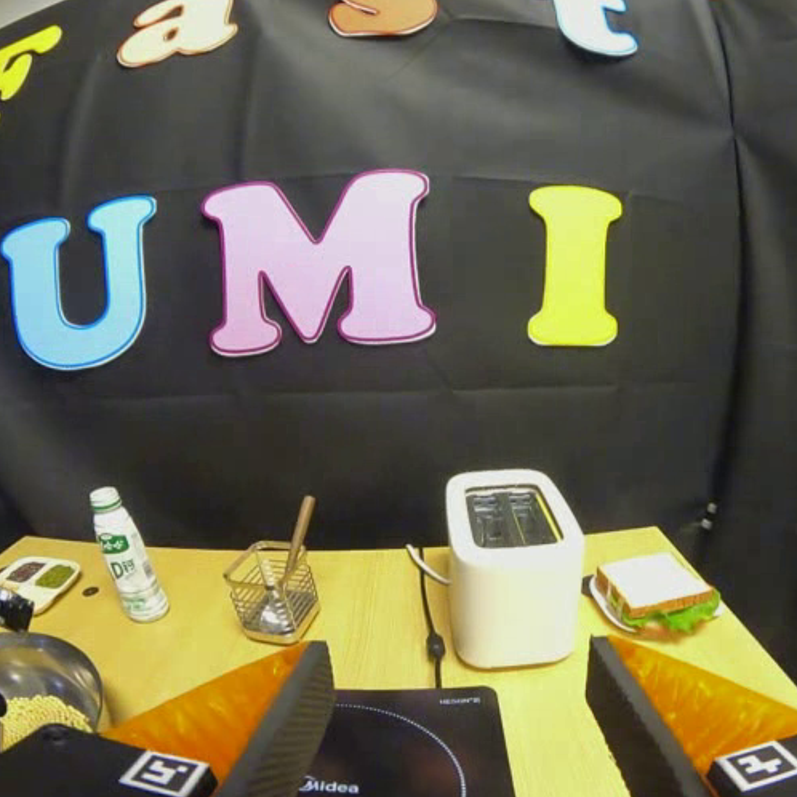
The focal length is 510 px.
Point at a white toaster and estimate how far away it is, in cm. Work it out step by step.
Position in the image: (512, 533)
Edges: (450, 570), (581, 565)
Span in the image = sqrt((581 - 450)**2 + (570 - 565)**2) = 131 px
Actual span ~ 11.7 cm
Distance = focal length * actual span / span in the image = 510 * 11.7 / 131 = 45.5 cm
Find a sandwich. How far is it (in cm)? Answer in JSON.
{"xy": [648, 589], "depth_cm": 49.8}
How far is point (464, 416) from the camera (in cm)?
85.4
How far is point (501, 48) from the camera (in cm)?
70.0
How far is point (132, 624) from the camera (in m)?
0.527
